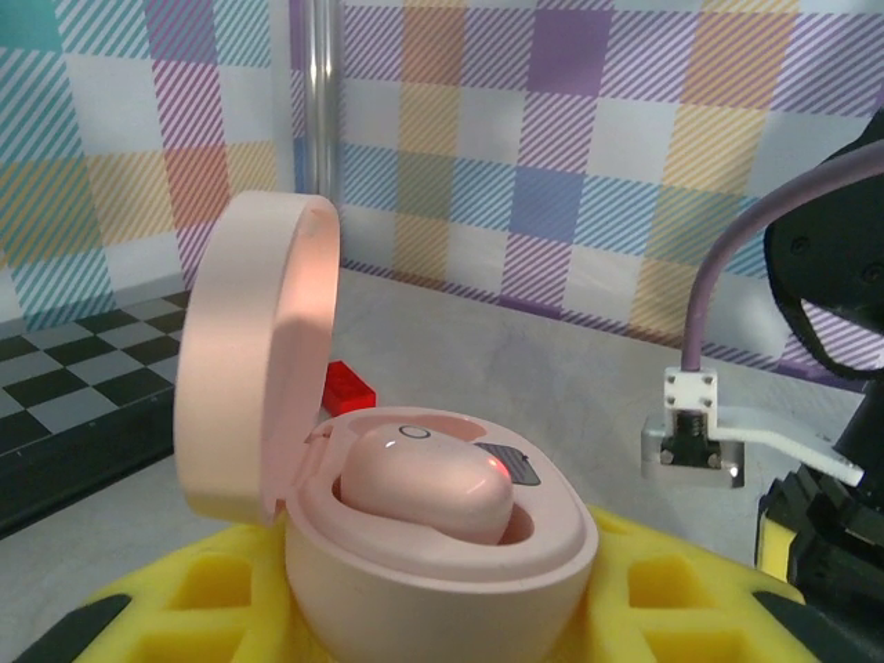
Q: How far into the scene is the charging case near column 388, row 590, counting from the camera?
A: Looks like 5.2 cm.
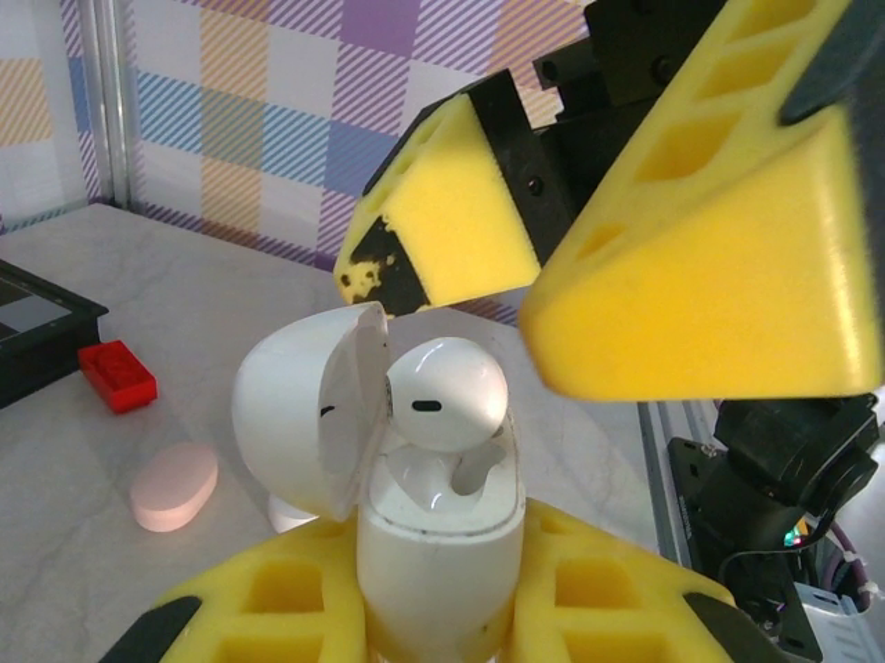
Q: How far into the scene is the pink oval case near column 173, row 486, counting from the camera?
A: Looks like 33.1 cm.
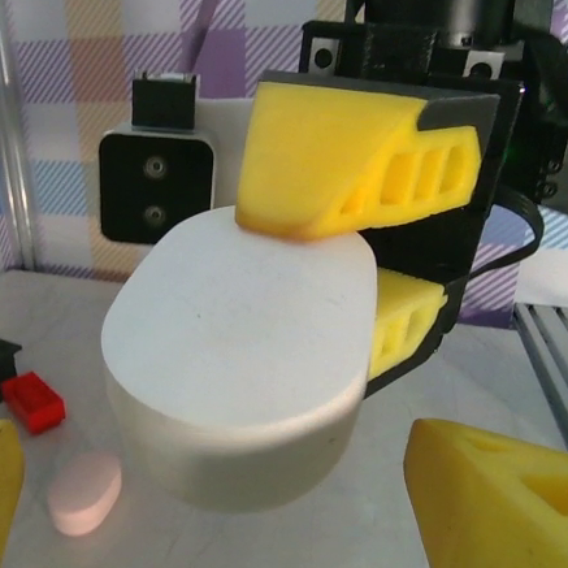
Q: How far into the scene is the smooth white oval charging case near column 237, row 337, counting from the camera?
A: Looks like 7.2 cm.
